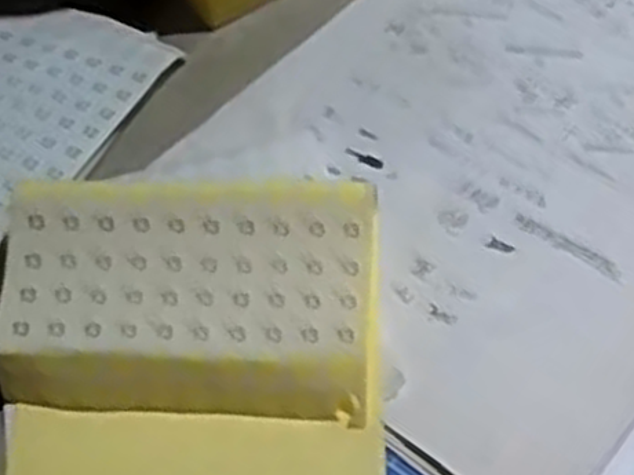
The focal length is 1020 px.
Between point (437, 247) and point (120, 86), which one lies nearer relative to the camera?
point (437, 247)

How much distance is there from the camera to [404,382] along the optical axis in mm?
342

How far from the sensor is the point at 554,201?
0.384 meters

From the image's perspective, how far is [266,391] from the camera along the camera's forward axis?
1.115 feet

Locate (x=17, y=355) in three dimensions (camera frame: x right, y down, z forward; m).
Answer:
(-0.096, 0.038, 0.344)

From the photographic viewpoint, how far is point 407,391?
341 mm

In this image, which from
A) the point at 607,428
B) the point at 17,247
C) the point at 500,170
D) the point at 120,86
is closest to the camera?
the point at 607,428

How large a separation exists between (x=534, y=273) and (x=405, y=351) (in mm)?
58

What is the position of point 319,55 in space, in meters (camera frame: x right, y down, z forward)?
(0.001, -0.079, 0.444)

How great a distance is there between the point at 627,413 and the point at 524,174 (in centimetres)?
10.7

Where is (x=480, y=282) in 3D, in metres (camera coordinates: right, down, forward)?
(0.059, 0.017, 0.367)

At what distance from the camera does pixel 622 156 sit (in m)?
0.392

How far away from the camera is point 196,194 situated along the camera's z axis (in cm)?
36.0

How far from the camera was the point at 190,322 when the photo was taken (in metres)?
0.343

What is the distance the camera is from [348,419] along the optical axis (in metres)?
0.337

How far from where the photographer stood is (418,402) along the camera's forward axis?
339mm

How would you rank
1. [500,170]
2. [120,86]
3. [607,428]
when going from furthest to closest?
[120,86], [500,170], [607,428]

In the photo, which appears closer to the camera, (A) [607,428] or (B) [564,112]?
(A) [607,428]

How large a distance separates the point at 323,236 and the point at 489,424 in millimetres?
84

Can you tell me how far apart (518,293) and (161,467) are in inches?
5.34

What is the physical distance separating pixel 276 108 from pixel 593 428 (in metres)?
0.184

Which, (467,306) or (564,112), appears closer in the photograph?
(467,306)

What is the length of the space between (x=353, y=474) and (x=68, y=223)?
12.8 centimetres
